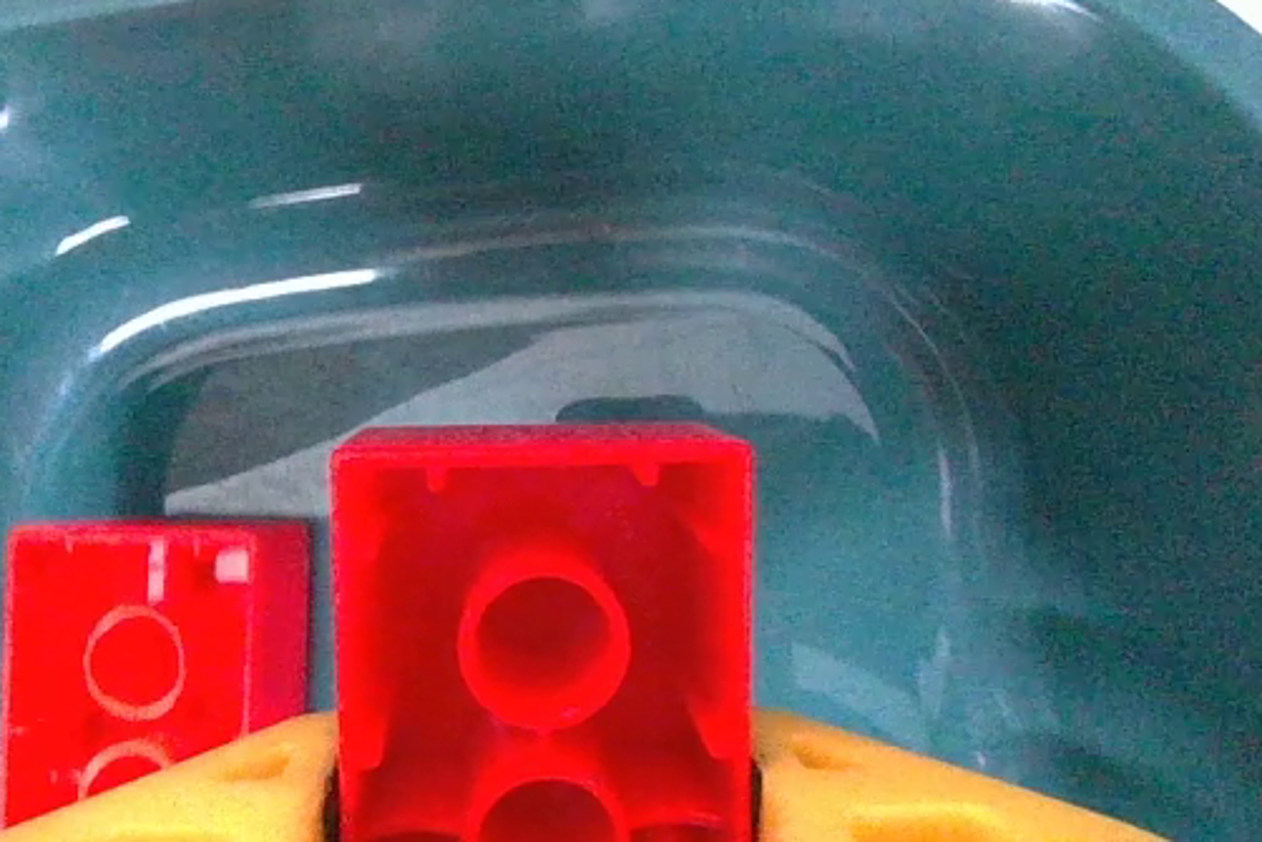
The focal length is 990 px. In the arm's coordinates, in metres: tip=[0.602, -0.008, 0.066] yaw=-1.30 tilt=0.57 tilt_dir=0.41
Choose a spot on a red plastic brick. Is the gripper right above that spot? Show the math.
Red plastic brick: pixel (546, 579)
Spot straight below the gripper: (540, 757)
Offset right in the picture ~ 0.002 m
Offset up in the picture ~ 0.018 m
Picture right, in the arm's axes = (cos(yaw), sin(yaw)) = (cos(-1.30), sin(-1.30)) = (0.267, -0.964)
Picture up, in the arm's axes = (-sin(yaw), cos(yaw)) = (0.964, 0.267)
Move = offset right * picture right + offset up * picture up = 0.002 * (0.267, -0.964) + 0.018 * (0.964, 0.267) = (0.018, 0.003) m
New position = tip + move = (0.602, -0.008) + (0.018, 0.003) = (0.620, -0.005) m
Distance to move = sqrt(0.018**2 + 0.003**2) = 0.018 m
Lined up (within 0.02 m)? 0.018 < 0.02, so yes
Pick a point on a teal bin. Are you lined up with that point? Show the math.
Teal bin: pixel (662, 182)
Spot straight below the gripper: (540, 757)
Offset right in the picture ~ 0.015 m
Offset up in the picture ~ 0.064 m
Picture right, in the arm's axes = (cos(yaw), sin(yaw)) = (cos(-1.30), sin(-1.30)) = (0.267, -0.964)
Picture up, in the arm's axes = (-sin(yaw), cos(yaw)) = (0.964, 0.267)
Move = offset right * picture right + offset up * picture up = 0.015 * (0.267, -0.964) + 0.064 * (0.964, 0.267) = (0.066, 0.003) m
New position = tip + move = (0.602, -0.008) + (0.066, 0.003) = (0.668, -0.005) m
Distance to move = sqrt(0.066**2 + 0.003**2) = 0.066 m
Lined up (within 0.02 m)? 0.066 >= 0.02, so no
